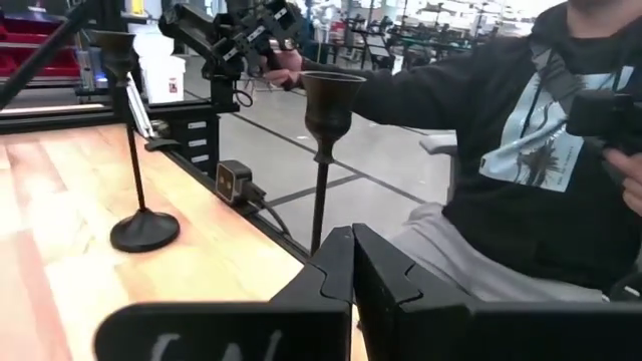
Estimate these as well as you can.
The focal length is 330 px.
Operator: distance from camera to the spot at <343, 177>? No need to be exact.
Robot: I'd say 263 centimetres.
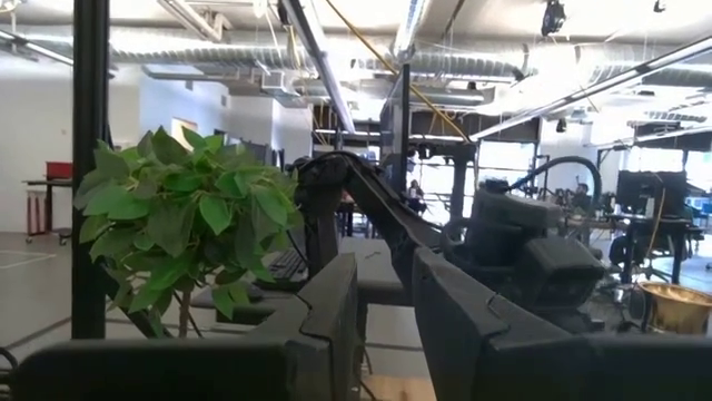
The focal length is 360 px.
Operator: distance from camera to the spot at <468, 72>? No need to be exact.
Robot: I'd say 416 centimetres.
